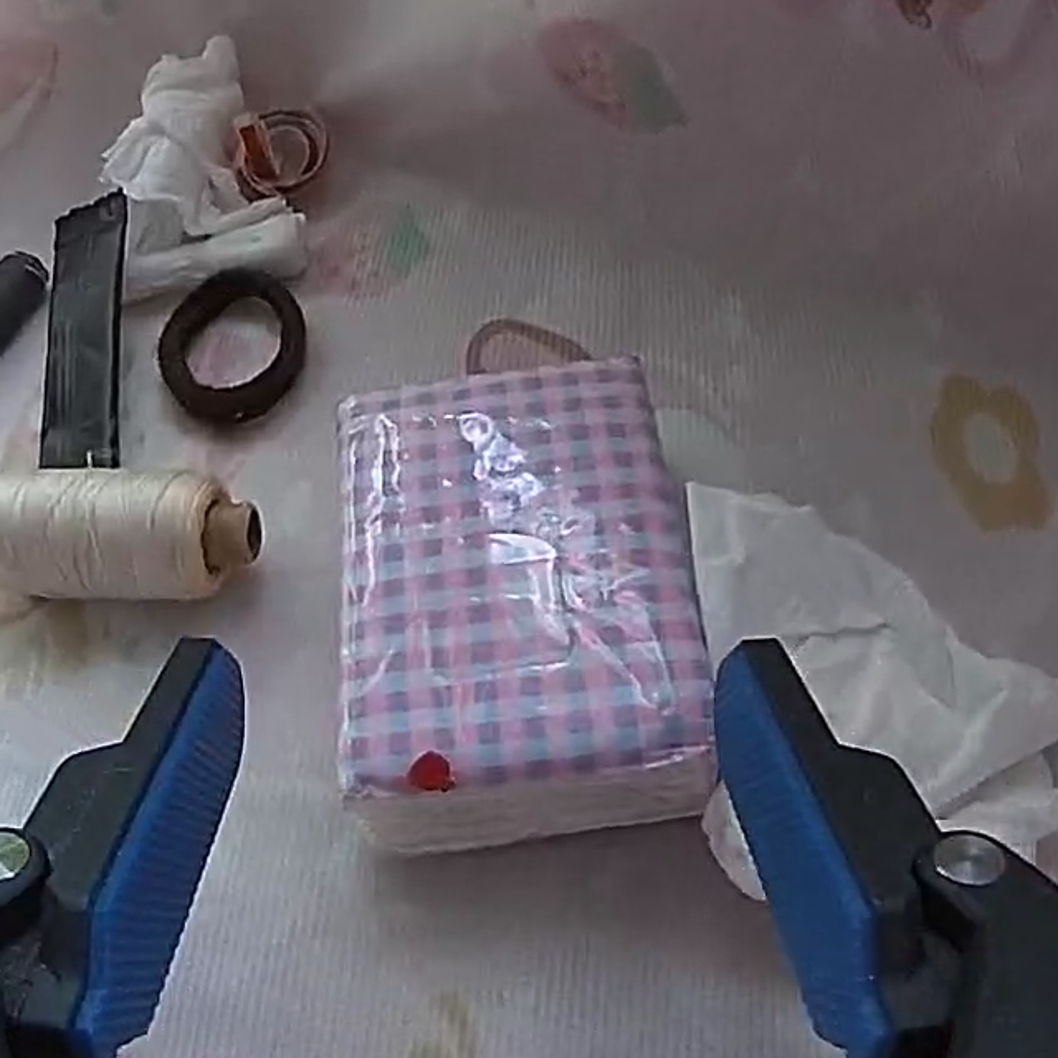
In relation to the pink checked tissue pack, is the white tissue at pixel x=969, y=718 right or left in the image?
Right.
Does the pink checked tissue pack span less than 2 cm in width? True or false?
False.
